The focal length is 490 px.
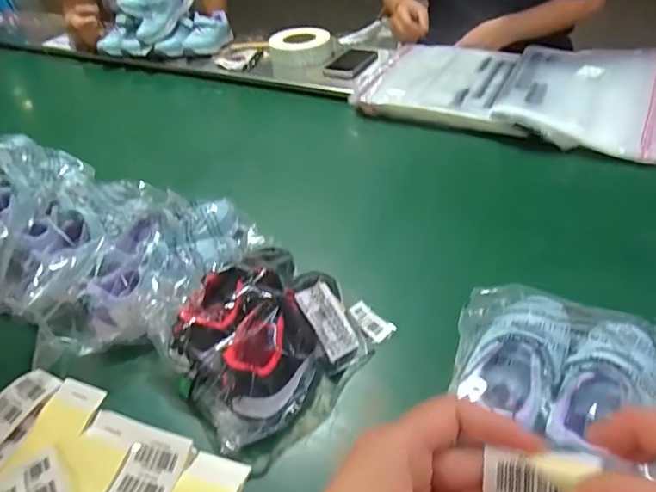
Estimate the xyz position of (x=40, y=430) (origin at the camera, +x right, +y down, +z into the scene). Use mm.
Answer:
(-260, 167, 442)

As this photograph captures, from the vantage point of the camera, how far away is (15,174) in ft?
2.333

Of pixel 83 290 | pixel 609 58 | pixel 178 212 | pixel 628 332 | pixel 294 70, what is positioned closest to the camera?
pixel 628 332

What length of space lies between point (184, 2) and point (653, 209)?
1034mm

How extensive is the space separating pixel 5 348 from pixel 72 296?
387mm

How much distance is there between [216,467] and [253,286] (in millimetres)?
168

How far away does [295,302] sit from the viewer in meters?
0.498

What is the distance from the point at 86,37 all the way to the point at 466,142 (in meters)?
0.965

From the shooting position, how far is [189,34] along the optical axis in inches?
44.81

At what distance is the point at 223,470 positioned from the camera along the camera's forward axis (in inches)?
15.65

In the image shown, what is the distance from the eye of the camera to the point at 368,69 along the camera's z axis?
1.003 m

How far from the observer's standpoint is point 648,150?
2.391 feet

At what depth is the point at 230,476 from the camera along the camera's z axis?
395mm

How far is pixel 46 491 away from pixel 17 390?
0.121 m

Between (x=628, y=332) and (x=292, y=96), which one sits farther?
(x=292, y=96)

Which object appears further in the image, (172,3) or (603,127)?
(172,3)

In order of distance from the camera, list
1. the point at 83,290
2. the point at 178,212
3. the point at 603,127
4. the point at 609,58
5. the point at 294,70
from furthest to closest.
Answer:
the point at 294,70 → the point at 609,58 → the point at 603,127 → the point at 178,212 → the point at 83,290

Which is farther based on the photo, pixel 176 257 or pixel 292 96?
pixel 292 96

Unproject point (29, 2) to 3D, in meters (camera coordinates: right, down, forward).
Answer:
(-1.398, -1.144, 2.299)

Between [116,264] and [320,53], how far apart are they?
2.265 ft

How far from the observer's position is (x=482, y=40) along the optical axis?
1049 mm

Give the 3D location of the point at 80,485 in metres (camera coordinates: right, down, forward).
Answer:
(-0.203, 0.196, 0.402)

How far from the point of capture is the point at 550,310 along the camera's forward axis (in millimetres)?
468
